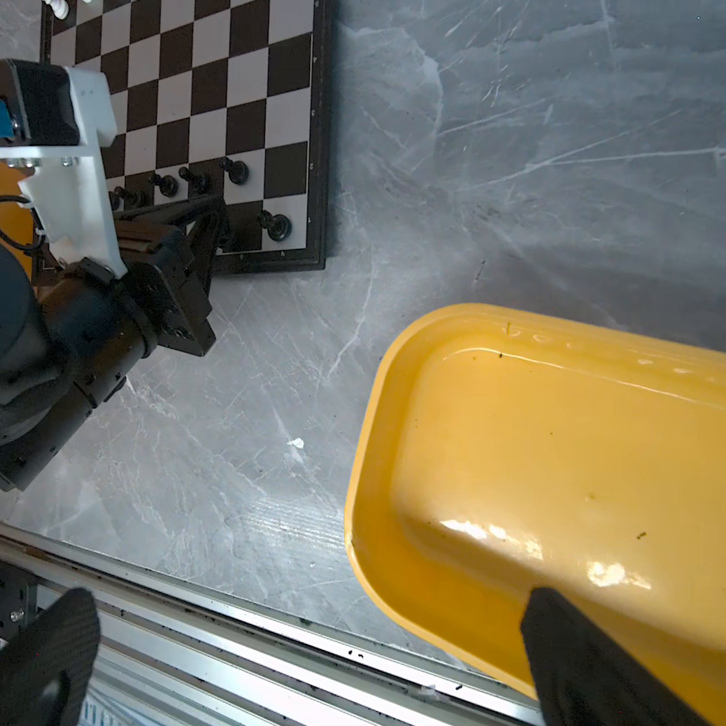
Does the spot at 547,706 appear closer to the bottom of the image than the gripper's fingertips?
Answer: yes
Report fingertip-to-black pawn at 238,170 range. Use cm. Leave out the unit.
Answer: 30.4
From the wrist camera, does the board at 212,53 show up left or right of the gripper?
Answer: left
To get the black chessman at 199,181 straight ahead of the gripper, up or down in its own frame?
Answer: up
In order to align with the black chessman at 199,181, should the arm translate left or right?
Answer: left
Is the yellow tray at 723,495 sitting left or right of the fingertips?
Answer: right
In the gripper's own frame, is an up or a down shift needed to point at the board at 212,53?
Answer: up
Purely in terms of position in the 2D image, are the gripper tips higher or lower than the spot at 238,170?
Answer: lower
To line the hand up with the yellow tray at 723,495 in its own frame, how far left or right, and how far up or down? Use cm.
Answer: right: 21.6; down: 7.4
